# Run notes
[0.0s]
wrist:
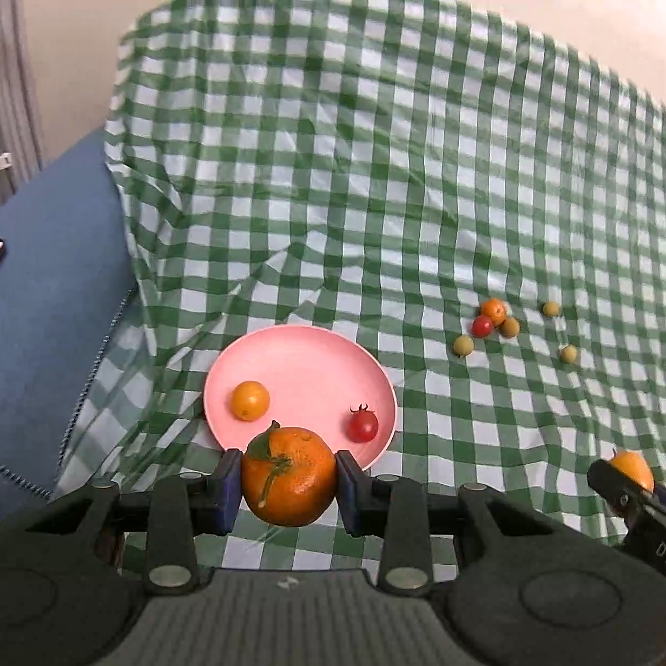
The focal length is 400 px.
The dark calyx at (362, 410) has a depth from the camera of 0.403 m.
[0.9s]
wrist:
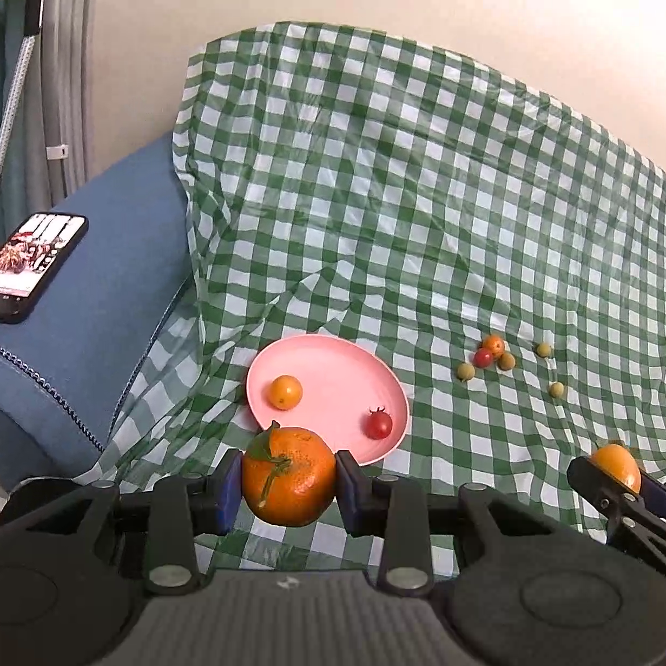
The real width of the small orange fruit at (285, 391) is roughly 0.038 m.
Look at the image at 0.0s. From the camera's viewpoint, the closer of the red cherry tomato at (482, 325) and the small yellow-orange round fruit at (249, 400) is the small yellow-orange round fruit.
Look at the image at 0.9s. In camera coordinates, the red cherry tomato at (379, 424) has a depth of 0.454 m.
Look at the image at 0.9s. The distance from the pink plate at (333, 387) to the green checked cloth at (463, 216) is 0.443 m.
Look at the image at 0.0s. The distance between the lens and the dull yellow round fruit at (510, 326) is 0.518 m.
